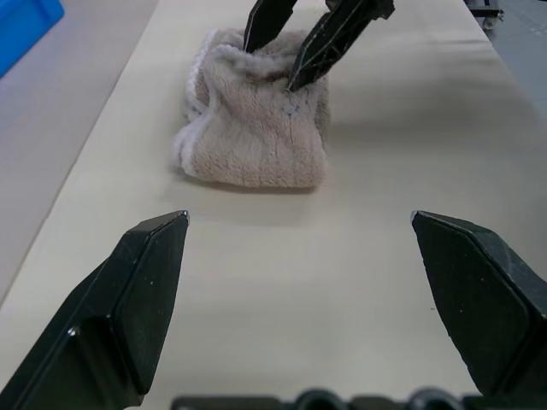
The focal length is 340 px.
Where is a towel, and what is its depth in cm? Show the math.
Pixel: (256, 128)
Endpoints: (250, 187), (253, 53)
Size in the image = √((253 − 250)² + (187 − 53)²) = 134 px
True size ≈ 9.4 cm
Depth = focal length × true size ÷ size in the image = 340 × 9.4 ÷ 134 = 23.9 cm
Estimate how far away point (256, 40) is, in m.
0.247
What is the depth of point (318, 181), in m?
0.227
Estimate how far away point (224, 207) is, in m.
0.230
